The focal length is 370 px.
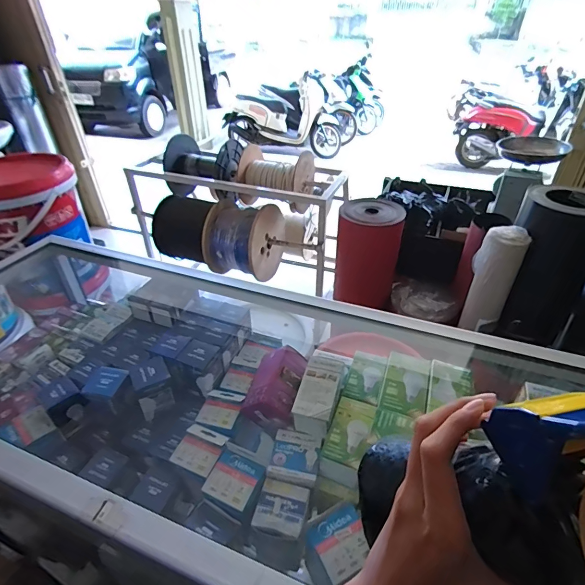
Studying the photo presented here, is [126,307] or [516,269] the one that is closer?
[126,307]

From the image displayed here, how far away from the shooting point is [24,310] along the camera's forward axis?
115.1 cm

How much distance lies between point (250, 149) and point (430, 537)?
1814 mm

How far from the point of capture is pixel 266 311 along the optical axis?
3.609 ft

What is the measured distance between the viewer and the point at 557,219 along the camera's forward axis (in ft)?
3.683

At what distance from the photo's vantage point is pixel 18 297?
113.6cm

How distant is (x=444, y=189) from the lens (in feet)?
6.841

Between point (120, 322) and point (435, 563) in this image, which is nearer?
point (435, 563)

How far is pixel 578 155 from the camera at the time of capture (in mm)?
1918

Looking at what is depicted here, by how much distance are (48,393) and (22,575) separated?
1.302 feet

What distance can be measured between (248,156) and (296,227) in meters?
0.642

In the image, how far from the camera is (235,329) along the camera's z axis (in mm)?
656

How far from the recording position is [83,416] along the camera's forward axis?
0.587 meters

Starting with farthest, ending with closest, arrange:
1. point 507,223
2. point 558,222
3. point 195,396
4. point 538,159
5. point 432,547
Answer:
1. point 538,159
2. point 507,223
3. point 558,222
4. point 195,396
5. point 432,547

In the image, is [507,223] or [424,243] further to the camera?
[424,243]

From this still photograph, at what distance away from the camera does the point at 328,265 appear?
1.816m

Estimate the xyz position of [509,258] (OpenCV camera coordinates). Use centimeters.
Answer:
(67.5, -10.7, 115.1)

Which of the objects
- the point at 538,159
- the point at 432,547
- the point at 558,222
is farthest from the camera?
the point at 538,159

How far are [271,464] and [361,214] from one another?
3.623ft

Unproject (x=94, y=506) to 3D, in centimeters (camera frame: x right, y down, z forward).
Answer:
(-18.3, 19.9, 34.3)

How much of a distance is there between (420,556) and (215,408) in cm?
42.7

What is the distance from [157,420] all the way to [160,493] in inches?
4.52

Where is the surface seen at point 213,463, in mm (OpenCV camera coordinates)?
(-107, 233, 505)
